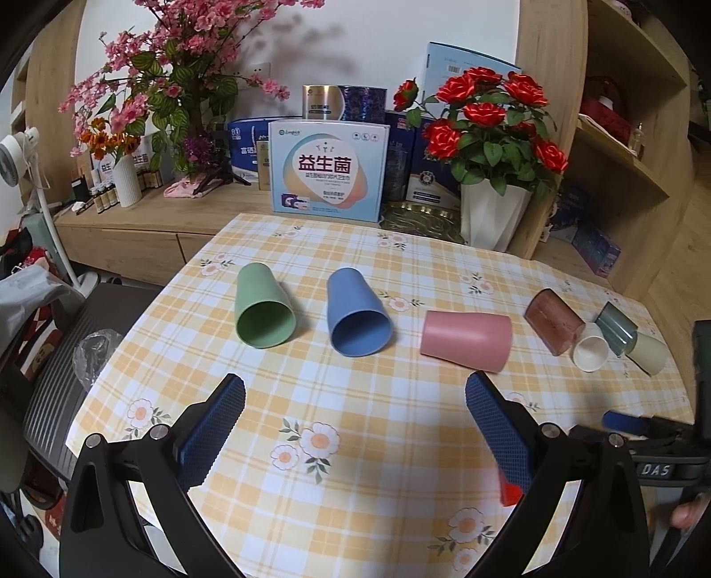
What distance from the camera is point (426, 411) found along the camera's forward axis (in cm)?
27.1

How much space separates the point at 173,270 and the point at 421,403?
78.3 cm

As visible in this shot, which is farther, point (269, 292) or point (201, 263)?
point (201, 263)

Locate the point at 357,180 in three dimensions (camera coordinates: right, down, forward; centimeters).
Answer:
(0.9, -26.1, 58.4)

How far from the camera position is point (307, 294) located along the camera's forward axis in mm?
397

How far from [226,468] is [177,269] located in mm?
691

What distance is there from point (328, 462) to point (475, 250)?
497 mm

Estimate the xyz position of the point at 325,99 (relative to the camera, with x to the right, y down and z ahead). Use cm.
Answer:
(-7.1, -48.9, 55.2)

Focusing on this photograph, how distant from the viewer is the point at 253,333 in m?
0.32

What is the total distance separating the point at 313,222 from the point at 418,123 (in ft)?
0.98

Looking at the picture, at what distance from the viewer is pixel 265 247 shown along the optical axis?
483mm

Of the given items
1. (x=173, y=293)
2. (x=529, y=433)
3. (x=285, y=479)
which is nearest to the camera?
(x=529, y=433)

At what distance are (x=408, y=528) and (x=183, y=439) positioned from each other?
0.731ft

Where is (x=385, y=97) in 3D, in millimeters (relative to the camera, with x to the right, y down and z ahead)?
(77, -483, 536)

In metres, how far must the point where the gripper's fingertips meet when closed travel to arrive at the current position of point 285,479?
0.17

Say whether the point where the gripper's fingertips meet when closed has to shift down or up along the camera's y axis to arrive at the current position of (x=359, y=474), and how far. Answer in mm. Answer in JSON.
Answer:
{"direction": "down", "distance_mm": 131}

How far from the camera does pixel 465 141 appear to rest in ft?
1.27

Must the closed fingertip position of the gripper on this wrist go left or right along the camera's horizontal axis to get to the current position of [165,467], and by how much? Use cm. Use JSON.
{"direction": "left", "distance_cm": 5.1}

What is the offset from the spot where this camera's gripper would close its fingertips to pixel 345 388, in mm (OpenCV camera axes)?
(-9, 67, 157)

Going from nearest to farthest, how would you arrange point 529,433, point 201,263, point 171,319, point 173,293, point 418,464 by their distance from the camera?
point 529,433 < point 418,464 < point 171,319 < point 173,293 < point 201,263

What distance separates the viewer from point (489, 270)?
49.3cm

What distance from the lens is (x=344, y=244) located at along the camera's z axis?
509 mm

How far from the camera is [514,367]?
1.045 ft

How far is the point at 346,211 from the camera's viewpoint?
0.64 m

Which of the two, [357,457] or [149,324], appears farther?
[149,324]

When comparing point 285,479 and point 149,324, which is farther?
point 149,324

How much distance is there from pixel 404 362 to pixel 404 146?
0.60 meters
